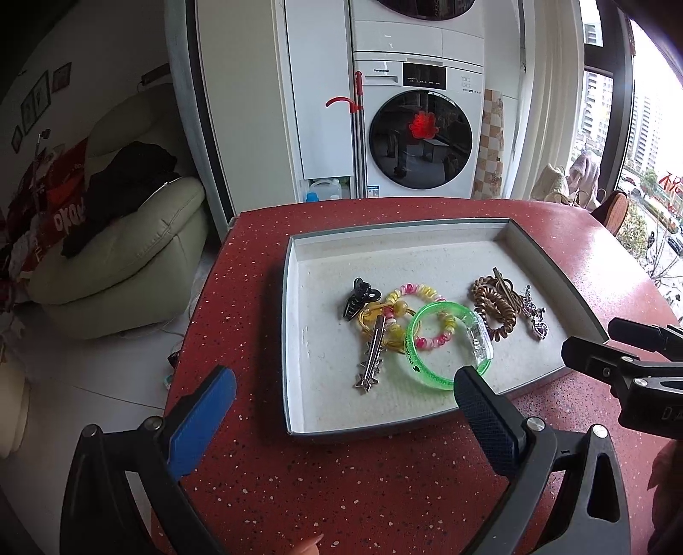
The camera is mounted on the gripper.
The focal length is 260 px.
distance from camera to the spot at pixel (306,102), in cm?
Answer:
89.5 centimeters
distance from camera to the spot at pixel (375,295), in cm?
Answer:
23.1 centimeters
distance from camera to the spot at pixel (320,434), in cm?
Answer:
13.4 centimeters
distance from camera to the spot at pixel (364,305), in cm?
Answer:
23.4 centimeters
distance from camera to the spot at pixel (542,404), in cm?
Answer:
15.8 centimeters
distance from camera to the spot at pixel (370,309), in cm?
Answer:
22.9 centimeters
